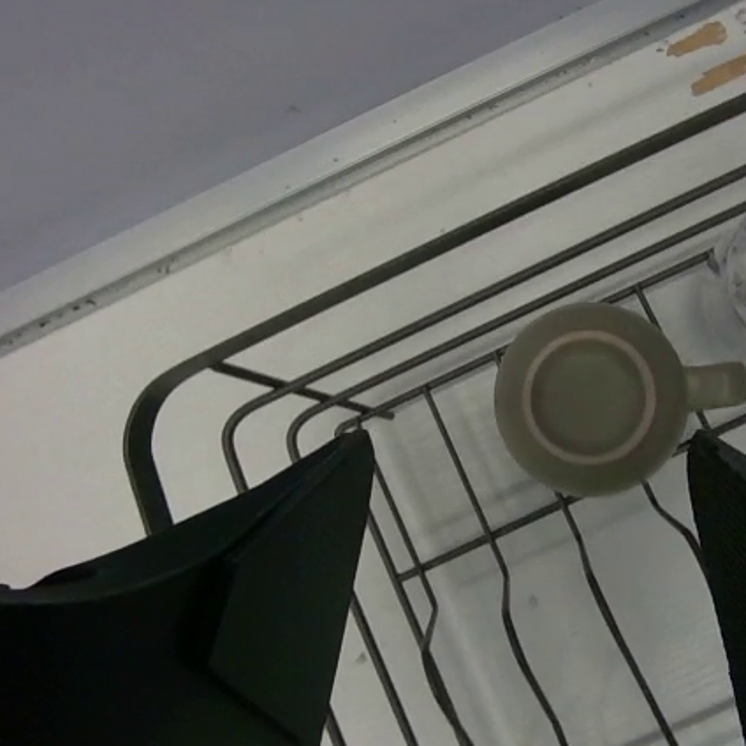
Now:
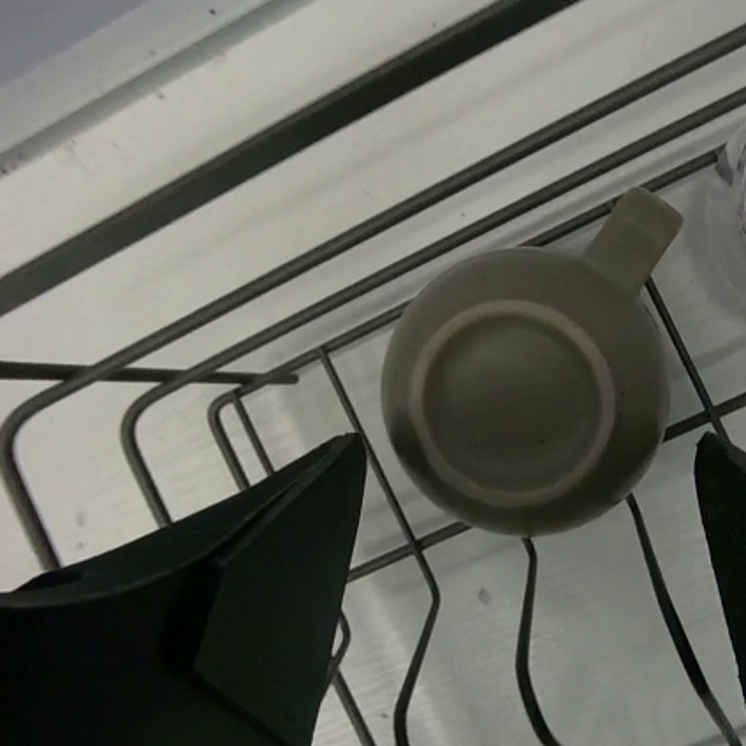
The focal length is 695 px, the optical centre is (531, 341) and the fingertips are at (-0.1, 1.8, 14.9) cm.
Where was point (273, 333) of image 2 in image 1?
[380, 378]
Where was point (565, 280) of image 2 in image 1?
[623, 320]
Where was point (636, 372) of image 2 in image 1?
[668, 381]
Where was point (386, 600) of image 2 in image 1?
[455, 592]
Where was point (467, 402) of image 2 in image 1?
[559, 398]
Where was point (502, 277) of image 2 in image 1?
[582, 317]
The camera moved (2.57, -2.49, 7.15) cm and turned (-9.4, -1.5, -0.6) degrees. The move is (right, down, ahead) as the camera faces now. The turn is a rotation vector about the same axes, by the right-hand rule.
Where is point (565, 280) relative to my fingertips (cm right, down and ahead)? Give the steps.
In image 1: (623, 320)
Lens distortion: small
Without the rotation = (623, 320) rotated by (9.4, 1.5, 0.6) degrees = (644, 205)
Shift in x = 644 - 565 = 79 px
Pixels from centre = 644 - 531 = 113 px
Depth = (focal length * move right - pixels from centre * move ahead) / shift = (695 * 2.57 - 113 * 7.15) / 79 = (1786.15 - 807.95) / 79 = 978.2 / 79 = 12.4 cm
Right of the camera = (x - centre x) * depth / focal length = (565 - 531) * 12.4 / 695 = 0.6 cm
Down from the camera = (y - centre y) * depth / focal length = (280 - 341) * 12.4 / 695 = -1.1 cm
From the fingertips = (right, down, depth) - fingertips = (0.6, -1.1, 12.4) - (-0.1, 1.8, 14.9) = (0.7, -2.9, -2.5) cm
Between the fingers? no
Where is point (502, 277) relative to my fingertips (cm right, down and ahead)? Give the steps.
In image 1: (582, 317)
Lens distortion: small
Without the rotation = (582, 317) rotated by (9.4, 1.5, 0.6) degrees = (602, 202)
Shift in x = 602 - 502 = 100 px
Pixels from centre = 602 - 531 = 71 px
Depth = (focal length * move right - pixels from centre * move ahead) / shift = (695 * 2.57 - 71 * 7.15) / 100 = (1786.15 - 507.65) / 100 = 1278.5 / 100 = 12.8 cm
Right of the camera = (x - centre x) * depth / focal length = (502 - 531) * 12.8 / 695 = -0.5 cm
Down from the camera = (y - centre y) * depth / focal length = (277 - 341) * 12.8 / 695 = -1.2 cm
From the fingertips = (right, down, depth) - fingertips = (-0.5, -1.2, 12.8) - (-0.1, 1.8, 14.9) = (-0.4, -3.0, -2.1) cm
Between the fingers? no
